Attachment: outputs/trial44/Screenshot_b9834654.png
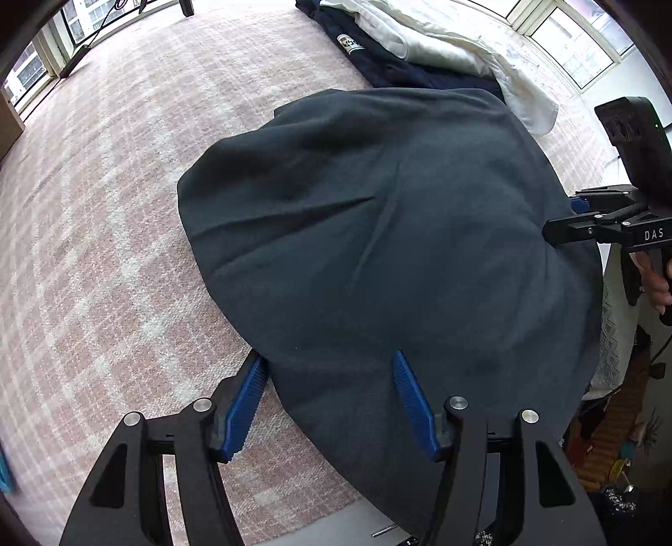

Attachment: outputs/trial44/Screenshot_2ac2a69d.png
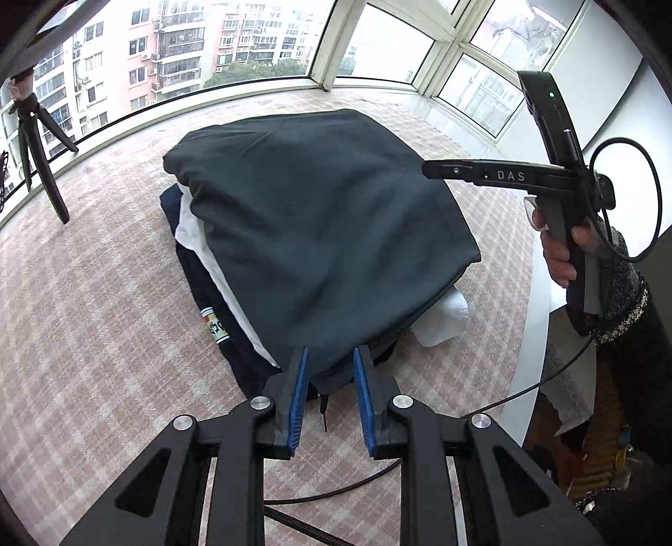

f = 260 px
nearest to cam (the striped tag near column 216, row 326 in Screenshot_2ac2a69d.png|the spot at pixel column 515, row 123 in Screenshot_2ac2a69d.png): striped tag near column 216, row 326 in Screenshot_2ac2a69d.png
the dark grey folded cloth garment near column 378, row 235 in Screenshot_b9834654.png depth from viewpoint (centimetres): 12.2
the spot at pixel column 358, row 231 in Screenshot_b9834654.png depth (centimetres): 12.1
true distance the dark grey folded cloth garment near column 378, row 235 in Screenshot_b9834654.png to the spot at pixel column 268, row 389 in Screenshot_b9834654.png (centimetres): 9.4
